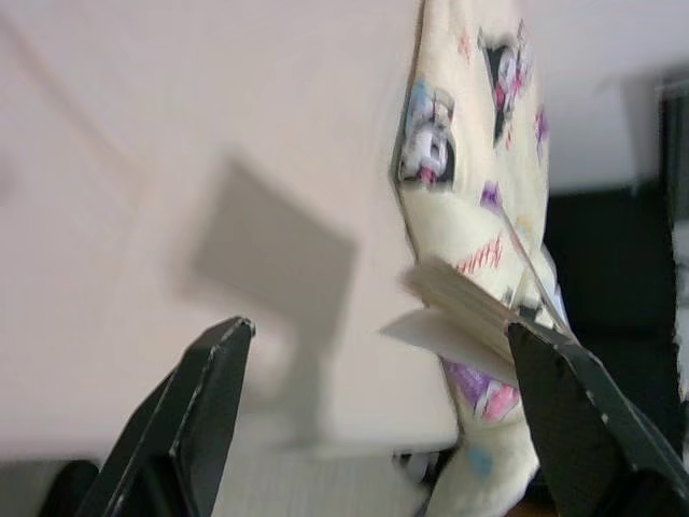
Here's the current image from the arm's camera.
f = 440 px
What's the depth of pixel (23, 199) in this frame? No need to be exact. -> 0.27 metres.
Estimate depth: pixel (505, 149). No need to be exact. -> 0.87 metres.
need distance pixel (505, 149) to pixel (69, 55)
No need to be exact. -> 0.77 metres.
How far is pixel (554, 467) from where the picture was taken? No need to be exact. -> 0.09 metres.
